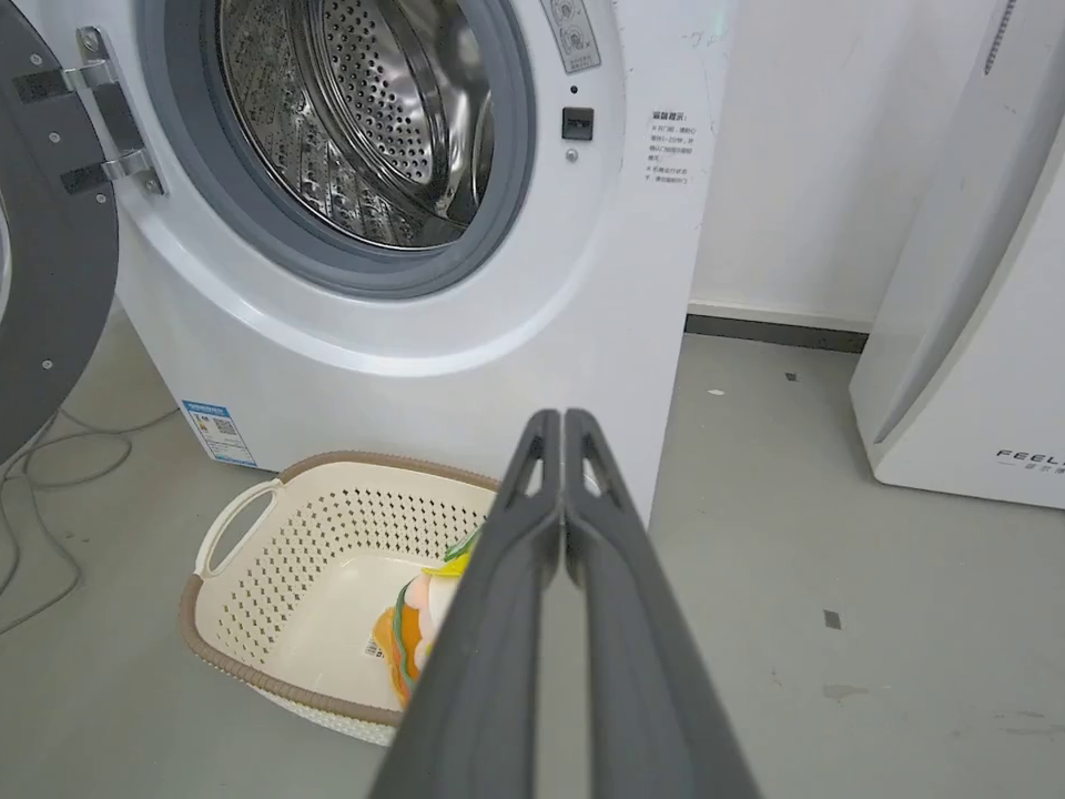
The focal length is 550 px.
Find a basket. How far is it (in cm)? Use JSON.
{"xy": [364, 517], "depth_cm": 63.8}
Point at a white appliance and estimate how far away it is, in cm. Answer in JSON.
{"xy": [384, 181], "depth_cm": 83.5}
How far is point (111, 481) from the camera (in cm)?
78.1
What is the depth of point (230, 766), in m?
0.50
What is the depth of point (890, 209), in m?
0.83
